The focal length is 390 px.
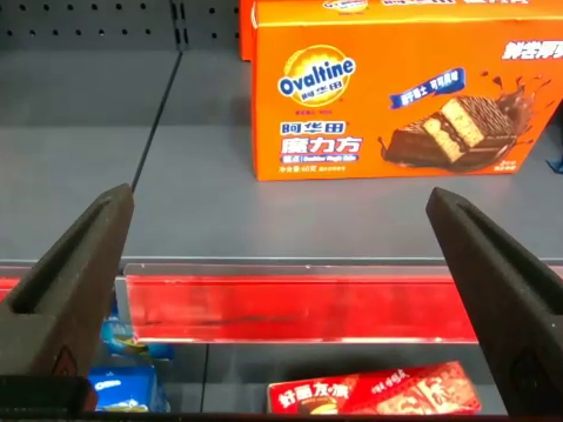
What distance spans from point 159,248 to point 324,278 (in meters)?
0.095

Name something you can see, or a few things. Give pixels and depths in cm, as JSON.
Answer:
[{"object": "orange box", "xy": [422, 86], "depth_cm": 23.1}]

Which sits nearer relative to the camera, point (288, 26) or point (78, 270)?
point (78, 270)

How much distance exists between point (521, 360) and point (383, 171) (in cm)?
19.7

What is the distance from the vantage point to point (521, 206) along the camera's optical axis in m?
0.260

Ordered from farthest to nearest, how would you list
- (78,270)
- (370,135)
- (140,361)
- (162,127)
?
(140,361)
(162,127)
(370,135)
(78,270)

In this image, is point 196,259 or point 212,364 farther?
point 212,364

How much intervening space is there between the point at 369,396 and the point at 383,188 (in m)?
0.333

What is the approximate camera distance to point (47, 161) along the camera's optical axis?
26.8 centimetres

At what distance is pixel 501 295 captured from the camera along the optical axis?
0.298ft

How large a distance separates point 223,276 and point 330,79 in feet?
0.424

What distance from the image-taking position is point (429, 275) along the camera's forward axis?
8.55 inches

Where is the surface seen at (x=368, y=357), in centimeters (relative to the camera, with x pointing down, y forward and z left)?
(24.3, 64.4, -14.3)

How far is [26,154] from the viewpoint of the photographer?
0.274 metres

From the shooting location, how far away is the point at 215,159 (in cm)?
27.8

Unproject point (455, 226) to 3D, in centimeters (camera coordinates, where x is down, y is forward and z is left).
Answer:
(0.4, 11.2, -4.9)

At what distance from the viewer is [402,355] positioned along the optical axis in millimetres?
646

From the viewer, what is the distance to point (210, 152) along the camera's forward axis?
0.930ft
